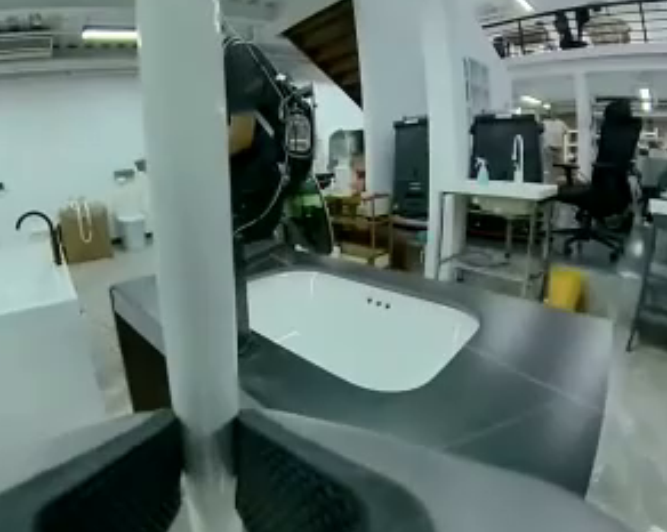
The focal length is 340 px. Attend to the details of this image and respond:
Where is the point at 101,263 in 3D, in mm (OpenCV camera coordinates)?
(-2404, 10, 3074)

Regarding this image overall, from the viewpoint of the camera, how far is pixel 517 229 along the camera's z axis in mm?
2472

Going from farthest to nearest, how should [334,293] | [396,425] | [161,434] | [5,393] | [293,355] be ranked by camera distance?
[5,393]
[334,293]
[293,355]
[396,425]
[161,434]

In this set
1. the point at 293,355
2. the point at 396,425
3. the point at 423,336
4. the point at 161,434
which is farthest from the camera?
the point at 423,336

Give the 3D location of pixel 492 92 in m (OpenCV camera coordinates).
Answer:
(2.206, -2.192, 4.366)

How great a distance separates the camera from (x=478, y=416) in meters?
0.343

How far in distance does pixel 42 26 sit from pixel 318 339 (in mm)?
4130

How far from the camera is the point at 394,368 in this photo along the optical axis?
1.438 ft

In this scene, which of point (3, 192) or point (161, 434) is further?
point (3, 192)

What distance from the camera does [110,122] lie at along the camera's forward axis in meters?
3.352

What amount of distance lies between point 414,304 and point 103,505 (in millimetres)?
630

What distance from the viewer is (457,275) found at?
2637mm

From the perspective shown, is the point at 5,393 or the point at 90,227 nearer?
the point at 5,393

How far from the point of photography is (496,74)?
4.502 metres

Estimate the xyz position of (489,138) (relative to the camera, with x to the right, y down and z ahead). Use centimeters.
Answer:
(126.0, -95.5, 266.9)

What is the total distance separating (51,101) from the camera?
2.810 metres

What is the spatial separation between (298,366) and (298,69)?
15.851ft

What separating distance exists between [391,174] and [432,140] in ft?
2.516

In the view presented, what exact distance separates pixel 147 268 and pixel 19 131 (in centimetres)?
232.0

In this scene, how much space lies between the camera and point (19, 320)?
85.3 centimetres

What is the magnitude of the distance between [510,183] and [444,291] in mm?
2054

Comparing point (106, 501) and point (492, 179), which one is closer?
point (106, 501)

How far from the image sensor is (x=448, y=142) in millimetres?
2573
